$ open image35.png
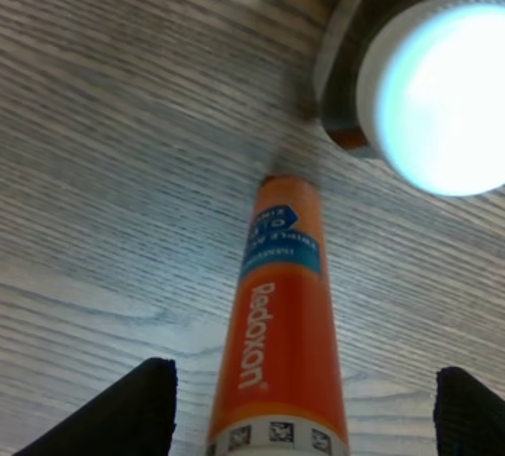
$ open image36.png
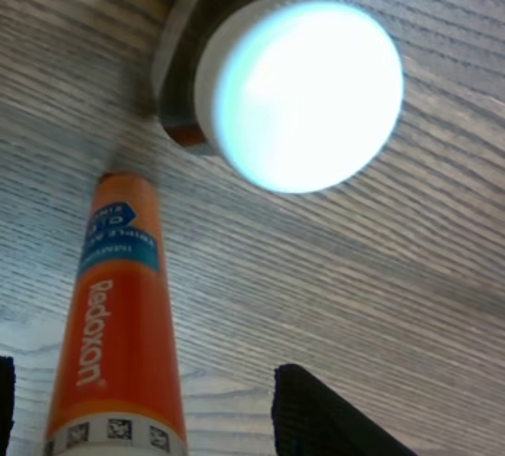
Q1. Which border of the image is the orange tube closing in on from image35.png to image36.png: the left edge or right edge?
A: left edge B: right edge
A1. A: left edge

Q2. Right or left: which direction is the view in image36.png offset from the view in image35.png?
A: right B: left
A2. A: right

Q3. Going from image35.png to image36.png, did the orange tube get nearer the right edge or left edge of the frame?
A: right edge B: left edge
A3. B: left edge

